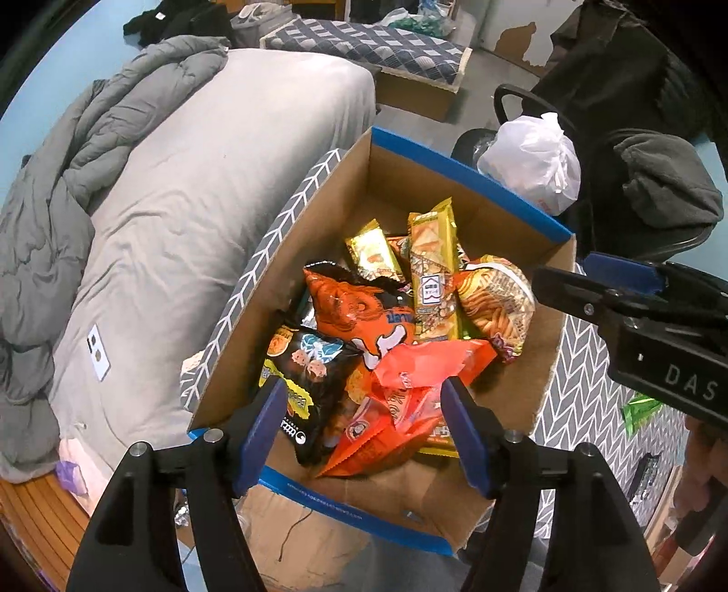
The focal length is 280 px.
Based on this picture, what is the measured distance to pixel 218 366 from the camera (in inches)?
6.74

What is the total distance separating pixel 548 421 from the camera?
0.269m

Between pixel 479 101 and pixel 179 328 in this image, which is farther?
pixel 479 101

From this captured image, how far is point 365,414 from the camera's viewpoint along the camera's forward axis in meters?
0.182

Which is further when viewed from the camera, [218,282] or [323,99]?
[323,99]

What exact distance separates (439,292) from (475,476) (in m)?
0.160

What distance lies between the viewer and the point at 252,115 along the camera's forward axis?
0.660 metres

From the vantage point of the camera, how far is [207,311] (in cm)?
58.0

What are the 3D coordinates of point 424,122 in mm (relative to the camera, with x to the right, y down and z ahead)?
(331, -982, 1234)

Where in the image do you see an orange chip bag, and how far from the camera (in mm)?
(360, 310), 203 mm

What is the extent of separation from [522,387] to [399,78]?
1456 mm

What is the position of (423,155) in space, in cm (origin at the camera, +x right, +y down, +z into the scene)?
(5.5, -13.6, 22.2)

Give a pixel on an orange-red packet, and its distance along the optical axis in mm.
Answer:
(428,364), 164 mm

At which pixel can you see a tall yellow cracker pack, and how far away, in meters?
(432, 273), 0.220 meters

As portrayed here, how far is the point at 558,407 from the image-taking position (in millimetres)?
272

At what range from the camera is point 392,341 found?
0.201 metres

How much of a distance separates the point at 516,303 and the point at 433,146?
1299 mm

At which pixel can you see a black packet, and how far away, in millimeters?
(300,378), 202 millimeters

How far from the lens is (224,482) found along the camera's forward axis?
0.061 m

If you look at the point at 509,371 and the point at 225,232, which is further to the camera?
the point at 225,232

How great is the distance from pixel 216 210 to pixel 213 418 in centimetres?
57.0
